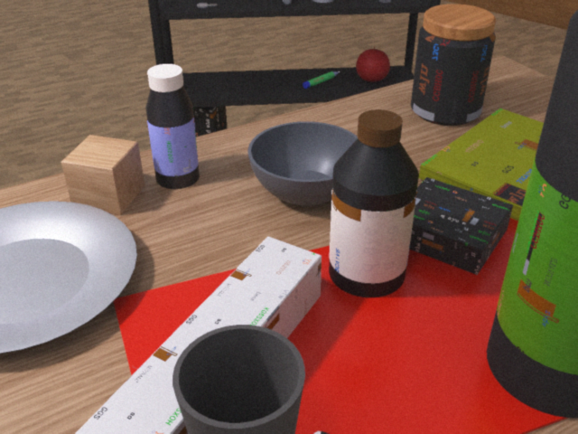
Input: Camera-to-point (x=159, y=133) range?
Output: It's about 594 millimetres away.
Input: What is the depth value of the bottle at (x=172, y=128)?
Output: Its depth is about 590 millimetres.
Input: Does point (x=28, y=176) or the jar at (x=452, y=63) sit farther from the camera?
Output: Point (x=28, y=176) is further away.
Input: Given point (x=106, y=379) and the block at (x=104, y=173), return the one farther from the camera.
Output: The block at (x=104, y=173), I'd say.
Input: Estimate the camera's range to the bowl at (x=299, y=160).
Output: Somewhere near 647 millimetres.
